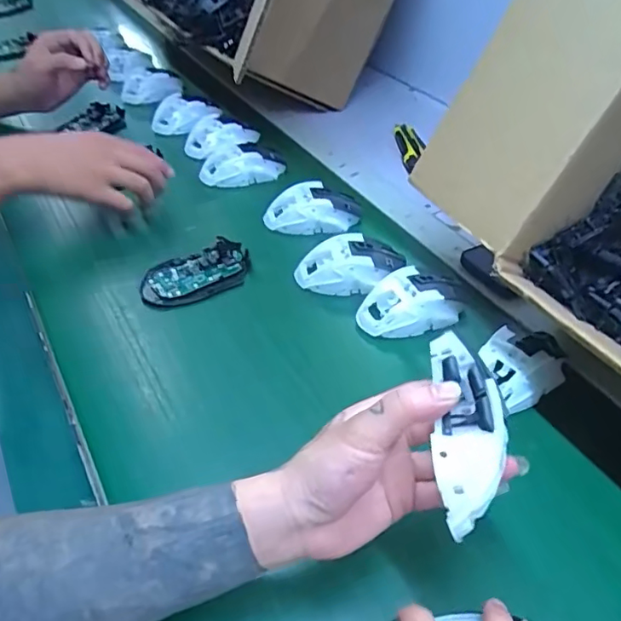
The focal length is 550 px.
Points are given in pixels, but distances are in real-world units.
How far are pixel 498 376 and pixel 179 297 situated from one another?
315 mm

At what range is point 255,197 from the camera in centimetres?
72.0

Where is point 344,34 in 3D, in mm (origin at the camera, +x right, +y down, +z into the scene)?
(62, -479, 995)

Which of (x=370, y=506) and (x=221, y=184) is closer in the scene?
(x=370, y=506)

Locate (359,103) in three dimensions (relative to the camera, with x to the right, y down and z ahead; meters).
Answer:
(0.083, -0.342, 0.937)

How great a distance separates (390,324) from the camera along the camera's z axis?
521 millimetres

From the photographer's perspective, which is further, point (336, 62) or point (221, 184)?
point (336, 62)

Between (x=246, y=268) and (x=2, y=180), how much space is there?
0.253m

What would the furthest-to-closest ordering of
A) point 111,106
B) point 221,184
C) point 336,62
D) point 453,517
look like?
point 336,62, point 111,106, point 221,184, point 453,517

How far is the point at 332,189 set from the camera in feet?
2.233

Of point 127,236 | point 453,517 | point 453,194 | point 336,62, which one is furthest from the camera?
point 336,62

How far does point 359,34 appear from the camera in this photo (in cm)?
102.8

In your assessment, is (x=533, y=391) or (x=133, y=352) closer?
(x=533, y=391)

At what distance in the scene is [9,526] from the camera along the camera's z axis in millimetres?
314

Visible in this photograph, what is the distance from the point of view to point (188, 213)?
0.677m

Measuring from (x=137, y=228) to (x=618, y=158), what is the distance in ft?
1.656

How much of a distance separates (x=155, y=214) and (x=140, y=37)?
27.92 inches

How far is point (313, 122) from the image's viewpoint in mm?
921

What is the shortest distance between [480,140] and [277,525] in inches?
15.05

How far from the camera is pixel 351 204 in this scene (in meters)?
0.677

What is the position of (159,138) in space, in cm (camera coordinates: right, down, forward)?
(-22.0, -25.1, 85.0)

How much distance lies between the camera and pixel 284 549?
296 mm

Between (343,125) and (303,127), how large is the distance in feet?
0.218
